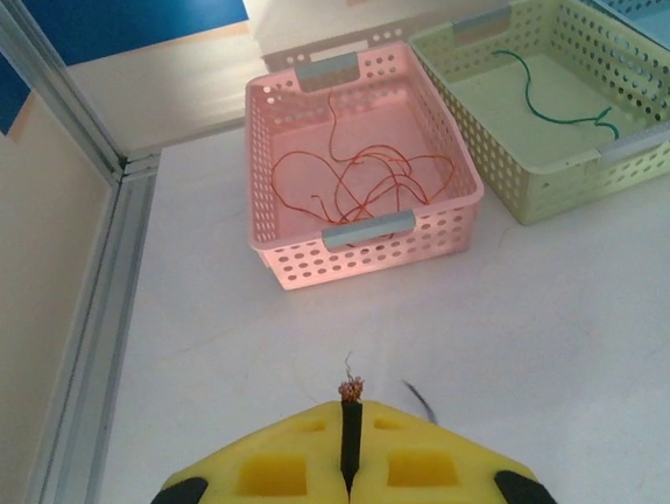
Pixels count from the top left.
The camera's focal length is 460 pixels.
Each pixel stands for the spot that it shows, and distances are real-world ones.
I'd like to know the distance between pixel (571, 379) and pixel (544, 256). A rough figure will do. Spell it out.
Twelve centimetres.
please estimate depth for pixel (529, 425)
A rough figure will do. Spell it out.
Thirty-four centimetres.
Between pixel (544, 256) and pixel (571, 379), what's closest to the camera?
Pixel (571, 379).
What's the distance between pixel (300, 363) and pixel (527, 348)? A rough figure will do. Spell it out.
Twenty centimetres.
Give me the depth of pixel (527, 348). A rough figure will do. Spell it out.
Thirty-eight centimetres.
Give me the depth of pixel (300, 363). A rough figure will do. Spell it out.
Forty-one centimetres.
Pixel (374, 351) — depth? A rough figure will do. Spell it out.
Forty centimetres.
